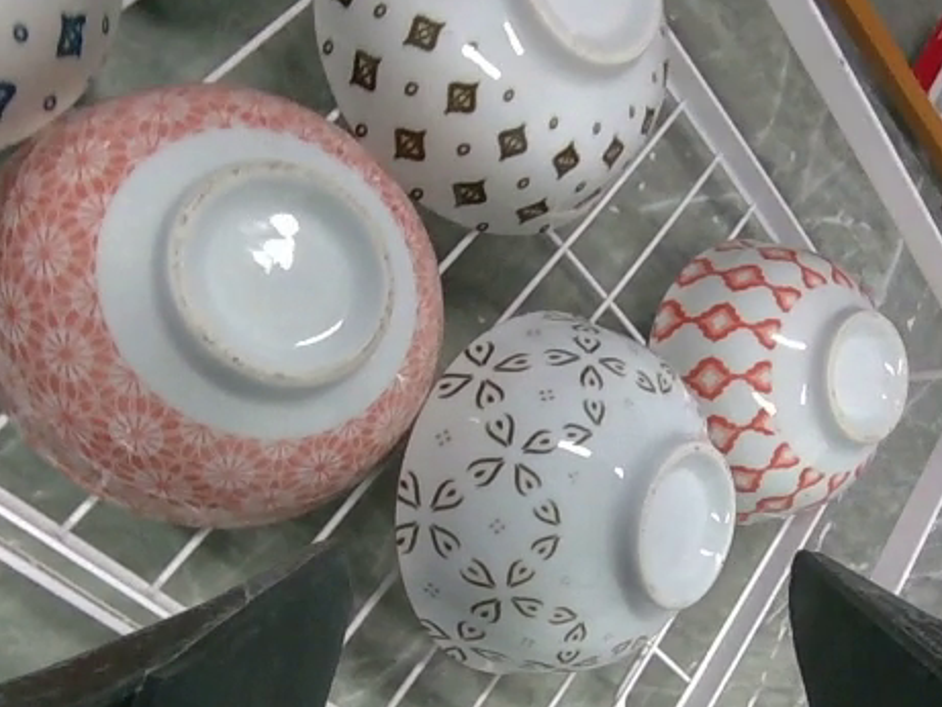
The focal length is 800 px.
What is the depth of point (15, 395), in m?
0.173
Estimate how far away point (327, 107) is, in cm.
27.5
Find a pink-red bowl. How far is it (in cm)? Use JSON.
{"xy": [211, 303], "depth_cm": 16.3}
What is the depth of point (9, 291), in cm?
16.2
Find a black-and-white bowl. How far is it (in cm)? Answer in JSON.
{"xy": [538, 497], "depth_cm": 20.5}
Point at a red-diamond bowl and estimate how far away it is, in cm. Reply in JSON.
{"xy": [771, 374], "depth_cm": 27.6}
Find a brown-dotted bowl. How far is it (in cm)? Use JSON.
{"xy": [477, 70], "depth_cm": 21.0}
